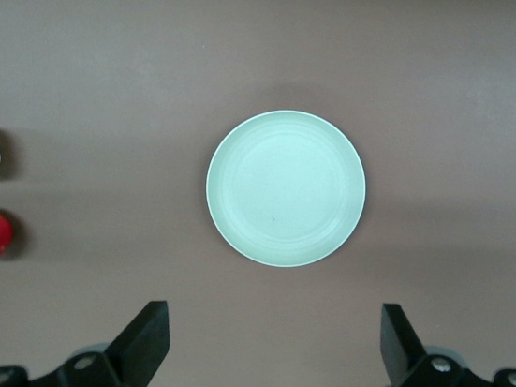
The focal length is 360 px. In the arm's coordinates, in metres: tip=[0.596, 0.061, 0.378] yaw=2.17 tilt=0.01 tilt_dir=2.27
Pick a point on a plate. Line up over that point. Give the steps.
Plate: pixel (286, 183)
Spot straight below the gripper: (288, 191)
Error right in the image ≈ -0.004 m
Error up in the image ≈ 0.012 m
Image right, in the arm's axes = (cos(yaw), sin(yaw)) = (cos(2.17), sin(2.17)) = (-0.564, 0.826)
Image up, in the arm's axes = (-sin(yaw), cos(yaw)) = (-0.826, -0.564)
Move = error right × image right + error up × image up = -0.004 × (-0.564, 0.826) + 0.012 × (-0.826, -0.564) = (-0.008, -0.010) m
Goal = tip + move = (0.596, 0.061) + (-0.008, -0.010) = (0.588, 0.051) m
Length of the move = √((-0.008)² + (-0.010)²) = 0.013 m
Lined up before moving (within 0.02 m)? 0.013 < 0.02, so yes
